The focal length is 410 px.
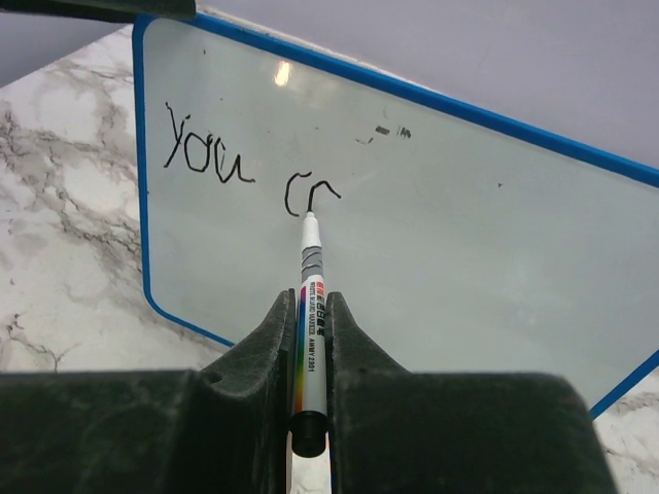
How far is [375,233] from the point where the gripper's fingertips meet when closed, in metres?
0.073

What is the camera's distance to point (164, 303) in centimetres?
29.4

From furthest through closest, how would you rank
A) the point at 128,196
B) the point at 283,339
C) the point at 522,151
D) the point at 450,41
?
the point at 450,41
the point at 128,196
the point at 522,151
the point at 283,339

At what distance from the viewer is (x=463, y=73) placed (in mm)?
550

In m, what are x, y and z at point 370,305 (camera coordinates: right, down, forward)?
(0.022, 0.032, 0.238)

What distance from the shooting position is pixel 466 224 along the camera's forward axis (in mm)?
192

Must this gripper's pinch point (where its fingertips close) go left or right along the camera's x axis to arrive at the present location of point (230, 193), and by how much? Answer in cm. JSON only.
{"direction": "left", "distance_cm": 5.2}

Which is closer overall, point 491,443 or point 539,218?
point 491,443

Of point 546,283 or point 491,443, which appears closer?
point 491,443

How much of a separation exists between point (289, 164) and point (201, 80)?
5.8cm

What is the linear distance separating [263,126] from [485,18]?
0.432 m

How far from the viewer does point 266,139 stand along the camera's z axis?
0.201m

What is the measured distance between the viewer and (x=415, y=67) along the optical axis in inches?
22.62

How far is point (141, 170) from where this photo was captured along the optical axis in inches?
9.27

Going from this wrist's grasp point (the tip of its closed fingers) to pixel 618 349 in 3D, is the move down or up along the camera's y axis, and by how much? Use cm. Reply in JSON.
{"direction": "down", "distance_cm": 3.1}

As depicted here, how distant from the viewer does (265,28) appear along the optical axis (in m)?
0.635

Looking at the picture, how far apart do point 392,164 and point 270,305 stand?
0.127 m

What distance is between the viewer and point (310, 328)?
0.120m

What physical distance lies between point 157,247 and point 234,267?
2.22 inches

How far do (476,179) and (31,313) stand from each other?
1.098ft

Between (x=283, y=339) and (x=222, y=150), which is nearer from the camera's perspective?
(x=283, y=339)

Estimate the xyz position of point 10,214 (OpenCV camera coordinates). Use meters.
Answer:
(-0.289, -0.032, 0.358)

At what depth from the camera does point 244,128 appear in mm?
201

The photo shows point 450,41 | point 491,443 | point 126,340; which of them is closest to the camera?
point 491,443

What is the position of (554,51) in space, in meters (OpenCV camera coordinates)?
(0.269, -0.240, 0.483)

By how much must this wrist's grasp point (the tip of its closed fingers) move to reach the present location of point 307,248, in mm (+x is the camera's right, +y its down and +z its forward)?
(-5, -20, 25)

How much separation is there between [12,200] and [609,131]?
67.7cm
